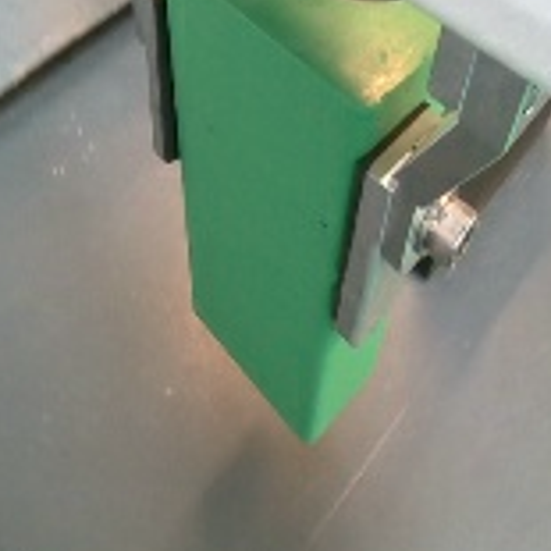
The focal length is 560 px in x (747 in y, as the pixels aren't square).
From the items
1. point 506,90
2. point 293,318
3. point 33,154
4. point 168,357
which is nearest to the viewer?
point 506,90

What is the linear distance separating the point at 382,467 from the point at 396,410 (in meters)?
0.022

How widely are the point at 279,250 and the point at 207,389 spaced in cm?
10.6

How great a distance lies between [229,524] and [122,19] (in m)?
0.255

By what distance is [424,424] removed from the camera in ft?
0.784

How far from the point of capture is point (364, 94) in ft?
0.355

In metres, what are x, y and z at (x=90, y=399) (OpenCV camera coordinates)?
(-0.080, 0.040, 0.233)

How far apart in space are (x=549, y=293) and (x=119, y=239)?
210mm

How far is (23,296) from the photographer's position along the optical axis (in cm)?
25.6

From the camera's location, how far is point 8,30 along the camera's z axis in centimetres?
31.0

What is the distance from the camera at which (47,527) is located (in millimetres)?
206

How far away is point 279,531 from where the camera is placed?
0.698 feet

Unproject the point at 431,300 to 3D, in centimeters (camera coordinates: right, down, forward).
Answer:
(7.4, 0.9, 27.0)

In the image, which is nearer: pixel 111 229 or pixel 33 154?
pixel 111 229

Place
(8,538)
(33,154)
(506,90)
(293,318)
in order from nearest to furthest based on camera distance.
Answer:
(506,90)
(293,318)
(8,538)
(33,154)

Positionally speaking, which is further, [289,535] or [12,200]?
[12,200]

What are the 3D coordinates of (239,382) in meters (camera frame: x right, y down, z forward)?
(-0.016, 0.035, 0.242)

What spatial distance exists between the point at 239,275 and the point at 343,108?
0.223 feet

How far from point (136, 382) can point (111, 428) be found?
0.062 feet

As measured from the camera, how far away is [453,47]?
0.095 m

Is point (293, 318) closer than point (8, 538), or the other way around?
point (293, 318)

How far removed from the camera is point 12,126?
30.9 cm

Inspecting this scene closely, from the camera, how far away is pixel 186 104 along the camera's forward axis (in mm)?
147
